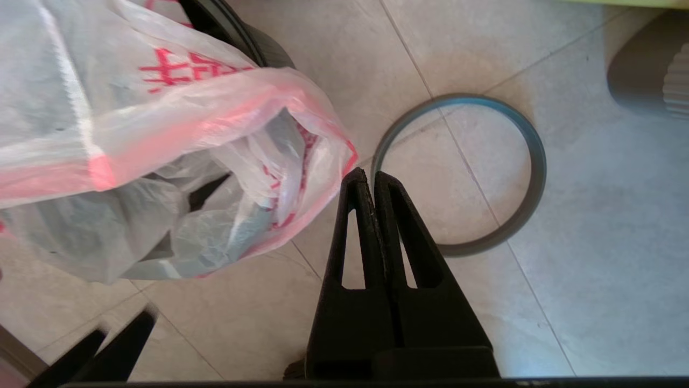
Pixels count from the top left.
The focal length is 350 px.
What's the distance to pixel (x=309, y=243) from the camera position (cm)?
It's about 58.1 cm away.
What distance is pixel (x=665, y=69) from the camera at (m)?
The camera is 0.370 m from pixel (x=665, y=69).
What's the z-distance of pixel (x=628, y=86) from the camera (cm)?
Its depth is about 42.9 cm.
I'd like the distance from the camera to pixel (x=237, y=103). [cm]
Looks like 17.9 cm.
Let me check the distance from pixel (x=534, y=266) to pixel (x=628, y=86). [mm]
It's about 298 mm.
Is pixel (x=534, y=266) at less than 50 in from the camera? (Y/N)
Y
